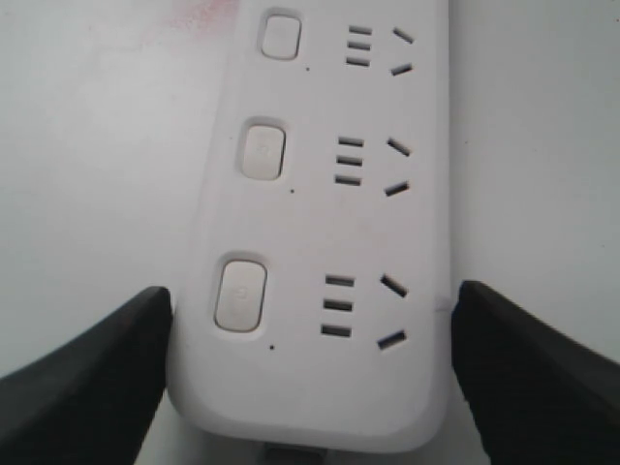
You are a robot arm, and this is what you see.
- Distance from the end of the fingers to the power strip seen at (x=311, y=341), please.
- 12 mm
